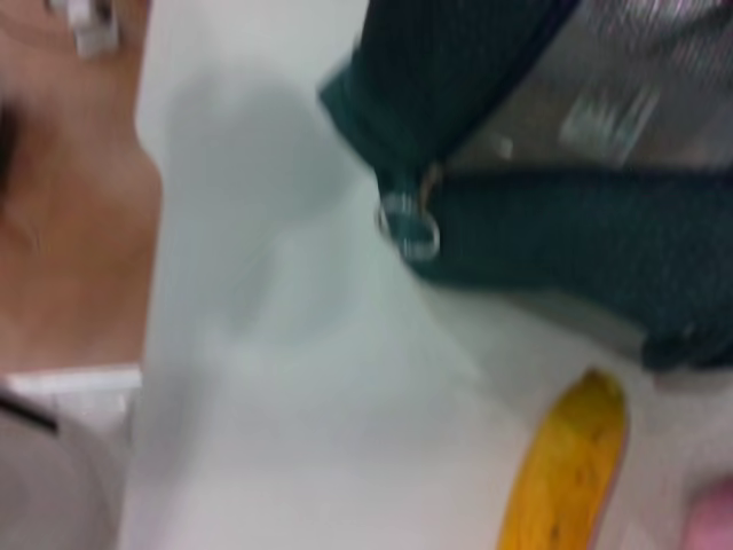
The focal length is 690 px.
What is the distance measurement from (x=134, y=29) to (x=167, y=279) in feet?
4.580

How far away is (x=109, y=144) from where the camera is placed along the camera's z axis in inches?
56.61

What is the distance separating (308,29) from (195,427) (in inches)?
9.48

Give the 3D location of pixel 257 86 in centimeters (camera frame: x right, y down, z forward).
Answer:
(-6.7, -11.0, 40.0)

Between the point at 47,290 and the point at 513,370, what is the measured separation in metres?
1.191

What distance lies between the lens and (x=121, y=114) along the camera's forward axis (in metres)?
1.470

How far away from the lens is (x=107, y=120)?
4.805ft

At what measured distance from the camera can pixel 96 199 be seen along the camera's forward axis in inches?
54.46

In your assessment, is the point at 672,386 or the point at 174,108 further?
the point at 174,108

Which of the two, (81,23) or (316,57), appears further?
(81,23)

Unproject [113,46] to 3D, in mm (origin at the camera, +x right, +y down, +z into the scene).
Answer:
(-571, -510, 1537)

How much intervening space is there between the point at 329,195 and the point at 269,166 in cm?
3.8

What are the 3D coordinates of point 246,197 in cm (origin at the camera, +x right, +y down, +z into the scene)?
(-6.8, -4.3, 37.2)

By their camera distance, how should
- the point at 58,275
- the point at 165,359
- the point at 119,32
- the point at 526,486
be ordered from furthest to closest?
the point at 119,32 → the point at 58,275 → the point at 165,359 → the point at 526,486

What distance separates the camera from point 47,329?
4.184 ft

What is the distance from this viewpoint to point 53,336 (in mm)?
1269

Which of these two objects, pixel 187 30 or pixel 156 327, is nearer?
pixel 156 327

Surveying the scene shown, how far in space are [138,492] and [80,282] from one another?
108.8cm

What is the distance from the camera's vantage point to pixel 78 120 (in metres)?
1.471

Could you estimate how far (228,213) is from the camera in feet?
1.210

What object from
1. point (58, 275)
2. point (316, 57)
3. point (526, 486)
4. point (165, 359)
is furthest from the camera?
point (58, 275)

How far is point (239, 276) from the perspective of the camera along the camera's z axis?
357mm

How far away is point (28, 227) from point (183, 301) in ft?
3.852
